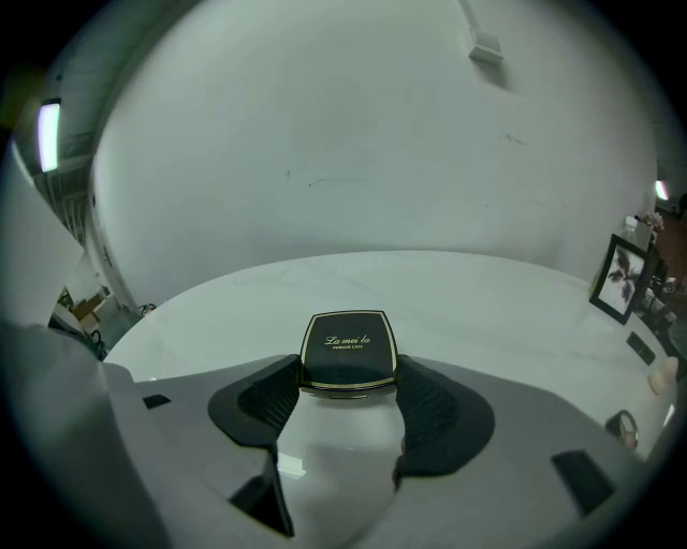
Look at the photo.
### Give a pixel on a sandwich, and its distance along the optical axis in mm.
I can't answer that: there isn't a sandwich in the photo.

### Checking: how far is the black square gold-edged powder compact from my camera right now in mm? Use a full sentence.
Relative to the camera, the black square gold-edged powder compact sits at a depth of 100 millimetres.

